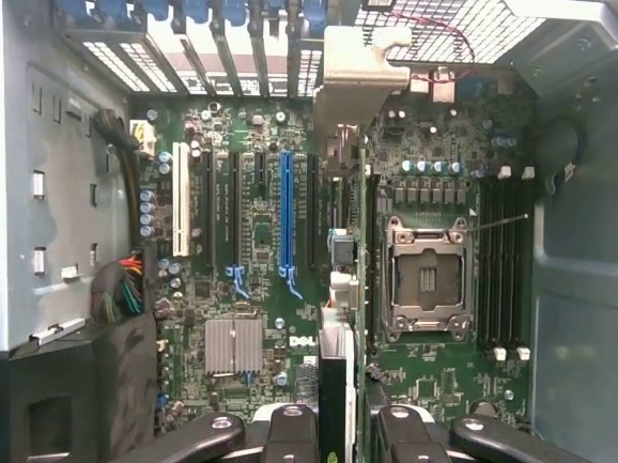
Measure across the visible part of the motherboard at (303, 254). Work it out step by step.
Real size ≈ 30.3 cm
Edge pixels: (158, 257), (529, 250)
Size in the image = √((529 - 158)² + (257 - 250)²) = 371 px
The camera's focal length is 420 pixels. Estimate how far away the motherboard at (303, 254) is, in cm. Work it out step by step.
Depth = focal length × real size / size in the image = 420 × 30.3 / 371 = 34.3 cm
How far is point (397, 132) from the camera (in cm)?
33.7
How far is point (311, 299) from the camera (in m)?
0.341
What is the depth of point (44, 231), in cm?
21.5
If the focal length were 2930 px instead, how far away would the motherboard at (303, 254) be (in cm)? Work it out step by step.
Depth = focal length × real size / size in the image = 2930 × 30.3 / 371 = 239.3 cm
